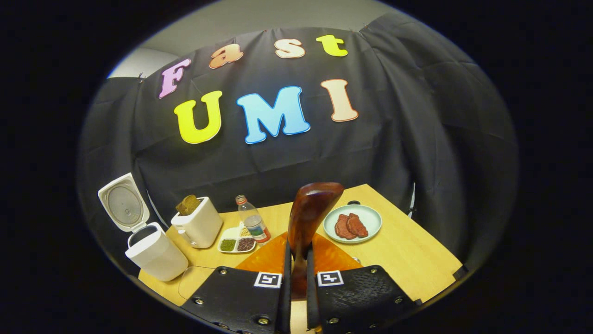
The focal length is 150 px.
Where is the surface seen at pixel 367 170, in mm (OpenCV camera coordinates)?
(400, 5, 794)

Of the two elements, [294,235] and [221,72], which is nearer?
[294,235]

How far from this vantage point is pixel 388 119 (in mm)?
691

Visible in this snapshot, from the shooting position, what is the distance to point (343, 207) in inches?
20.88

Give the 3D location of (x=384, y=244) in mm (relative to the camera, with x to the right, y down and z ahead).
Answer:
(252, 246, 322)

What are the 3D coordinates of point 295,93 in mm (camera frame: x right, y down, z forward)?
(-14, -460, 700)

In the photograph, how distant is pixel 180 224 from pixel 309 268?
0.521 metres

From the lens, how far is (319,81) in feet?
2.258

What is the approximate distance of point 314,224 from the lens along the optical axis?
89 millimetres

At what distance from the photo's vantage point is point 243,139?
0.731 metres

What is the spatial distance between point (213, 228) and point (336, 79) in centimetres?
106.5

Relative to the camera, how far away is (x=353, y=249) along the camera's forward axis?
0.348 meters

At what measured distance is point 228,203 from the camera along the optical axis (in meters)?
0.794

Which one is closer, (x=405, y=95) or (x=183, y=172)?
(x=405, y=95)

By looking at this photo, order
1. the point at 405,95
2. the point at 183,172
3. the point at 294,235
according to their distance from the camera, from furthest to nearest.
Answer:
the point at 183,172 > the point at 405,95 > the point at 294,235

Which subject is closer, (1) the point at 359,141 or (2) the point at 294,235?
(2) the point at 294,235

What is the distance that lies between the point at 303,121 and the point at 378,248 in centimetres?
71.4

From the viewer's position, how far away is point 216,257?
38.0 centimetres

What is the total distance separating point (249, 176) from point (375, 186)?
73.1 cm

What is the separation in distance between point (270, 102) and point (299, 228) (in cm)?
76.9

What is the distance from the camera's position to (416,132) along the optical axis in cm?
56.1

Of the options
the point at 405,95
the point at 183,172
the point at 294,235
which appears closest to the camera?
the point at 294,235

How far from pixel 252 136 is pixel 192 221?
21.53 inches
